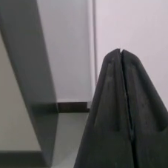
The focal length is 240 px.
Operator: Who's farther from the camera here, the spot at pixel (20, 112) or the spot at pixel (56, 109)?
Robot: The spot at pixel (56, 109).
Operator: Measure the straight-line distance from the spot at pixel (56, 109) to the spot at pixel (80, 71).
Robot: About 229 millimetres.
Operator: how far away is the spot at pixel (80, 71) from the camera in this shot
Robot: About 979 millimetres.
